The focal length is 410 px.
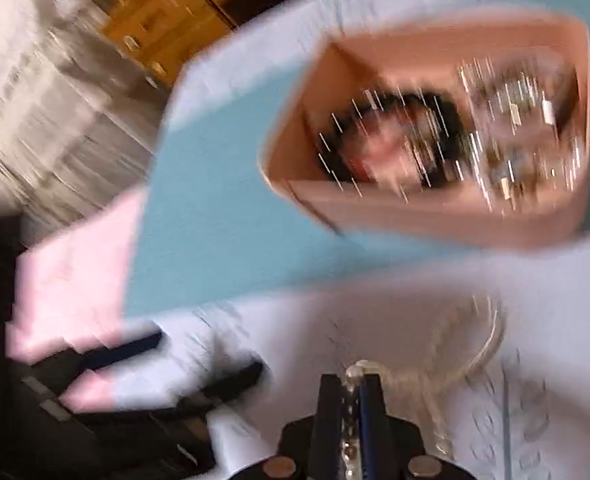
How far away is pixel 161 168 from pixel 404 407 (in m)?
0.36

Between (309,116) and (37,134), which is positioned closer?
(309,116)

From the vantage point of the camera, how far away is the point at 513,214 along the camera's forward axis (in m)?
0.15

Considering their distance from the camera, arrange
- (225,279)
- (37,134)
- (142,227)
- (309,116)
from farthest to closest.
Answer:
1. (37,134)
2. (142,227)
3. (225,279)
4. (309,116)

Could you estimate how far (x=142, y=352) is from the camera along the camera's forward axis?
242mm

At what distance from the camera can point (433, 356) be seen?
18.2 centimetres

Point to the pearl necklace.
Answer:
(440, 354)

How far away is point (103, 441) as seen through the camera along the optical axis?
118 mm

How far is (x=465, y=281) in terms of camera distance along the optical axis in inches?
7.41

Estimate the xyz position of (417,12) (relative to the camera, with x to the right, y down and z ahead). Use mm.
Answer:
(97, -198, 302)

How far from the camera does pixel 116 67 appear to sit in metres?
1.20

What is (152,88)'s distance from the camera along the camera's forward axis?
1302 millimetres

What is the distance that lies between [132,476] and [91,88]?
131.3cm

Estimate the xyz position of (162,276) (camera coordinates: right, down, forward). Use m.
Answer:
(-0.117, 0.030, 0.346)

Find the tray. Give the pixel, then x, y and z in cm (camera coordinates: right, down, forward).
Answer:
(447, 213), at (6.7, -1.3, 17.4)

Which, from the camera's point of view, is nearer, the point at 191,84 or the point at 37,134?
the point at 191,84

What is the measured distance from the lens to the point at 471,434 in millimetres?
155

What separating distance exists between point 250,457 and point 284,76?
0.32 m

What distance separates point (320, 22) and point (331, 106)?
16.9 cm
